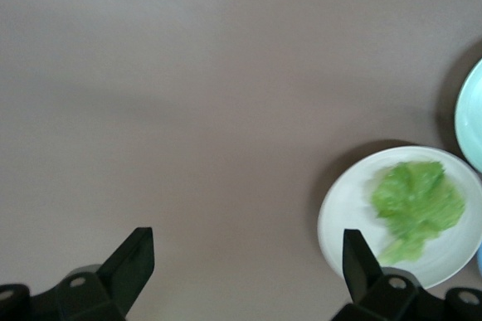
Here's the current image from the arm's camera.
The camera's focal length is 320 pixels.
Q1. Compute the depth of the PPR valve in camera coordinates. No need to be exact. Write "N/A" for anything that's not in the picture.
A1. N/A

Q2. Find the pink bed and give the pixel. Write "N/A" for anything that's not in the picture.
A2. N/A

Q3. With 39 centimeters more along my pointing direction, would I still be short of the lettuce located at (418, 202)? Write "N/A" for anything that's not in the picture.
A3. Nope.

